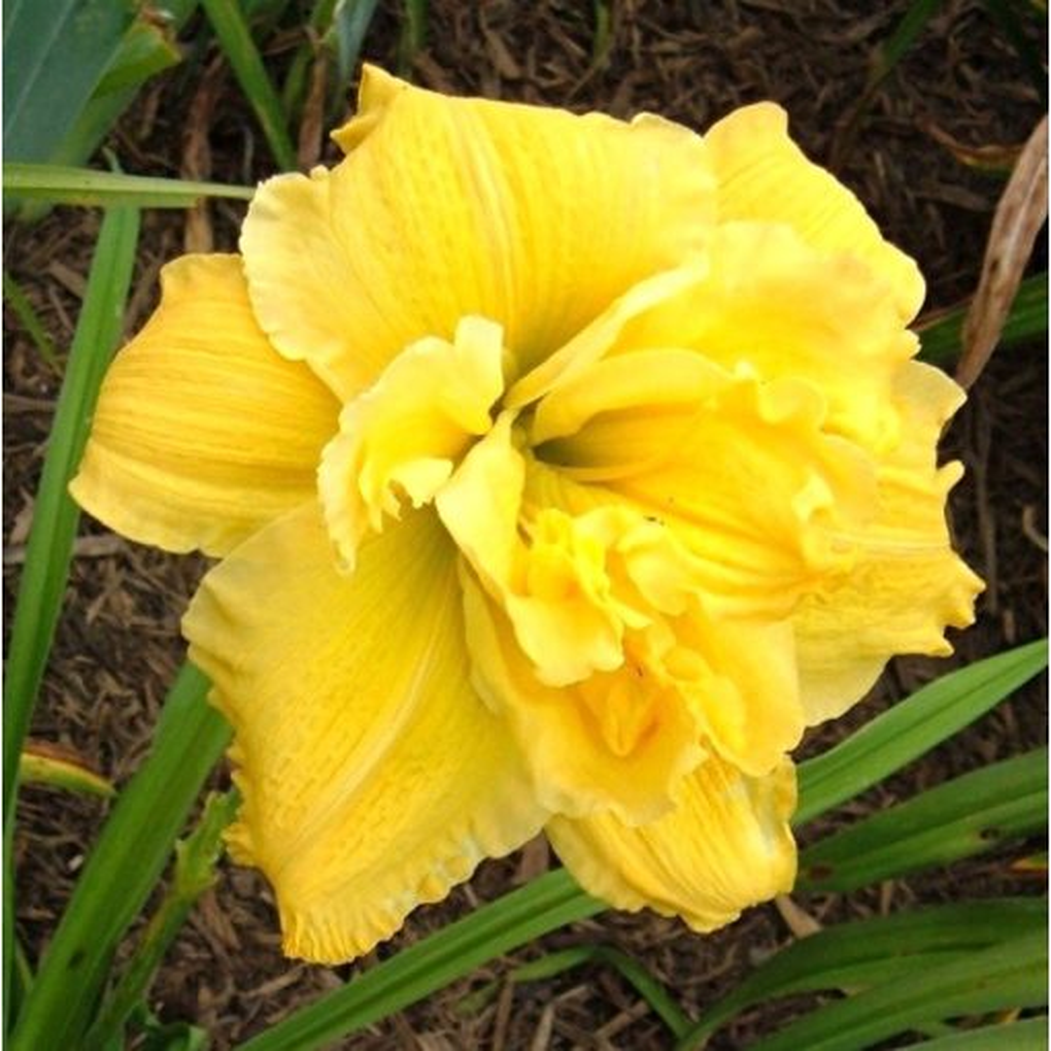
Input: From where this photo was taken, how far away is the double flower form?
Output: The range from the camera to the double flower form is 33.0 cm.
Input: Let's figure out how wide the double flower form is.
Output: The physical width of the double flower form comes out to 12.2 cm.
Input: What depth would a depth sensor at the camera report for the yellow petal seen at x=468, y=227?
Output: The yellow petal seen at x=468, y=227 sits 32.3 cm from the camera.
